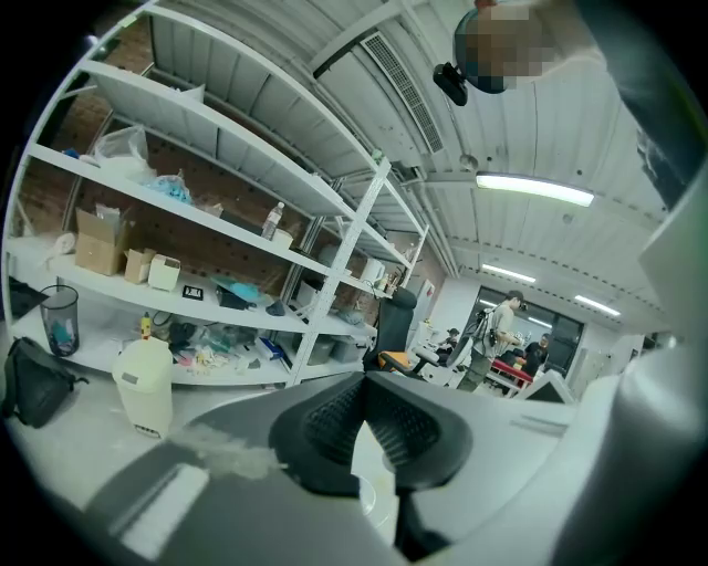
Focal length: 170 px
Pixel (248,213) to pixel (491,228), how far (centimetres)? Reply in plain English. The estimated distance from pixel (491,228) to pixel (248,213) is 338 centimetres.
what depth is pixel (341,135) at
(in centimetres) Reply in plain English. Pixel (341,135) lies at roughly 82 centimetres from the camera.
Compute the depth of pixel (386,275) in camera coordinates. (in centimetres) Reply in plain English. The depth of pixel (386,275) is 168 centimetres.
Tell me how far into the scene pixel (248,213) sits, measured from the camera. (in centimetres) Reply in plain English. In this image, the depth of pixel (248,213) is roughly 113 centimetres.
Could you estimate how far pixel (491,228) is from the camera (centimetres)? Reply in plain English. In camera coordinates, pixel (491,228) has a depth of 231 centimetres.
